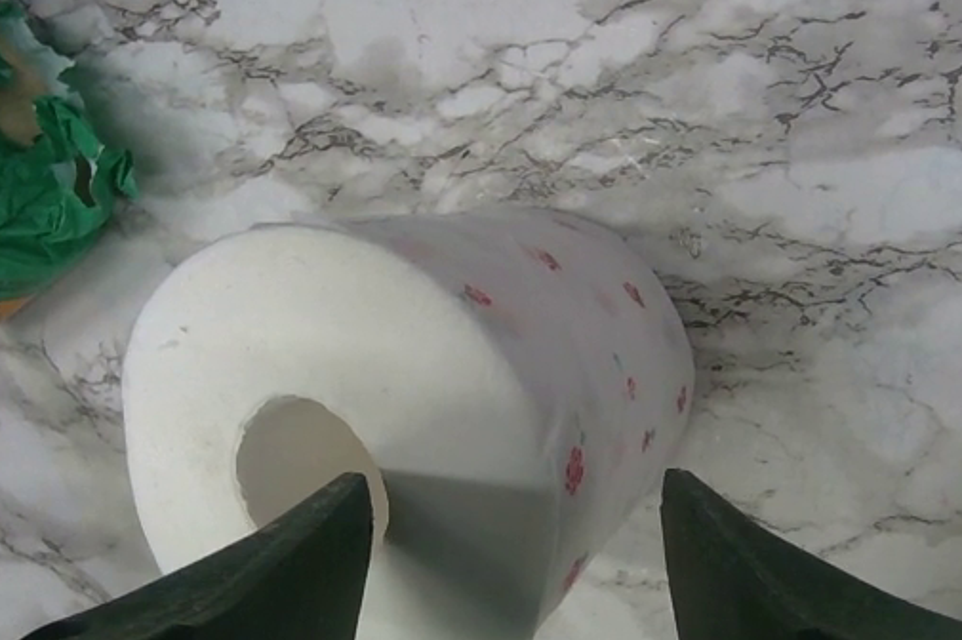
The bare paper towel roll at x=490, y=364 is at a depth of 5 inches.
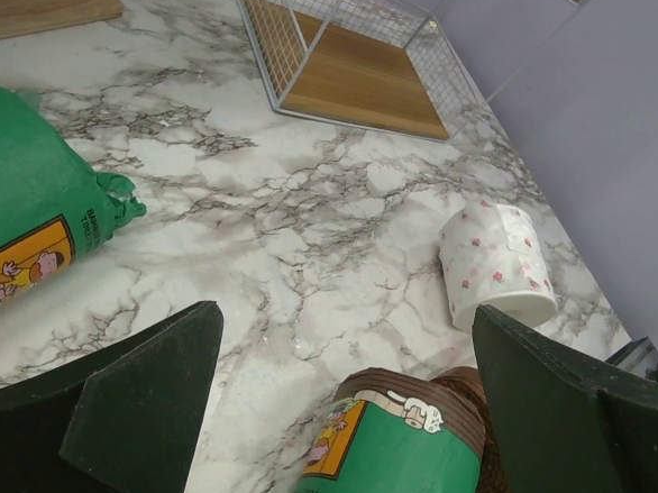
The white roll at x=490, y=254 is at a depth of 18 inches.
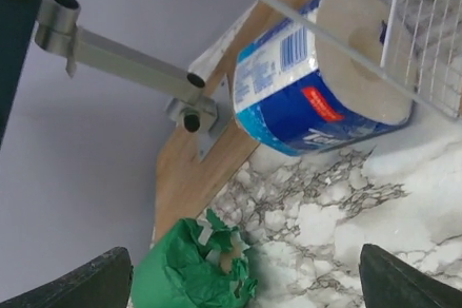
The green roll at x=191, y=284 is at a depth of 16 inches.
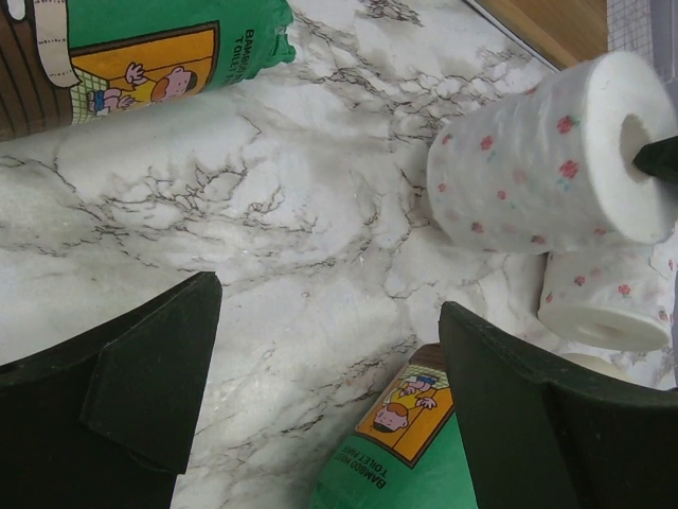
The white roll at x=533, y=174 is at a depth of 9 inches.
